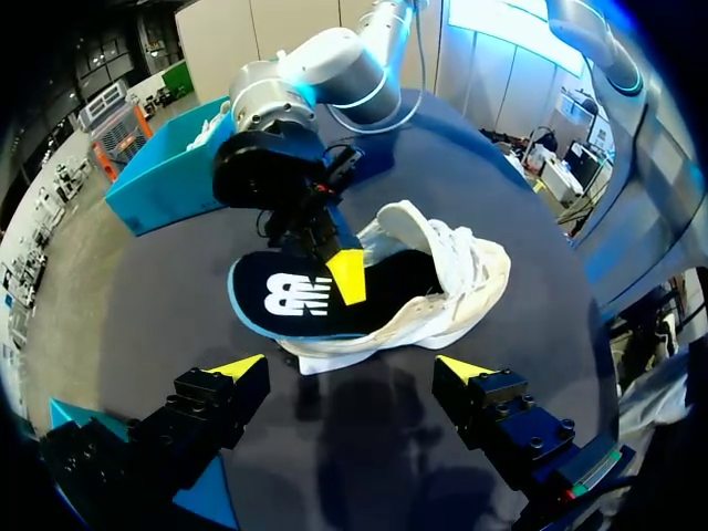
The spot at pixel (548,323) appears at a camera distance of twenty-five centimetres.
Judging by eye, the insole located at (287,299) is fourteen centimetres from the camera.
The shoe located at (465,271) appears at a camera distance of twenty centimetres.
The estimated depth of the spot at pixel (347,453) from the camera is nineteen centimetres.
The spot at pixel (364,329) lies at roughly seventeen centimetres from the camera.
The spot at pixel (328,74) is at a depth of twenty centimetres.
The shoe located at (465,271) and the insole located at (287,299) sit about sixteen centimetres from each other.
In this image, the depth of the spot at pixel (518,401) is roughly six centimetres.
